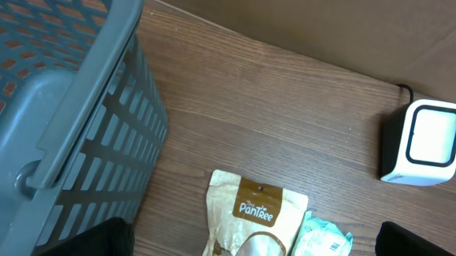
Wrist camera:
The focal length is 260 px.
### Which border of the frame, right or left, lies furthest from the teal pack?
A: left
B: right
A: left

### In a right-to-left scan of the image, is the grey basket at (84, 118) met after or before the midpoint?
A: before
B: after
B: after

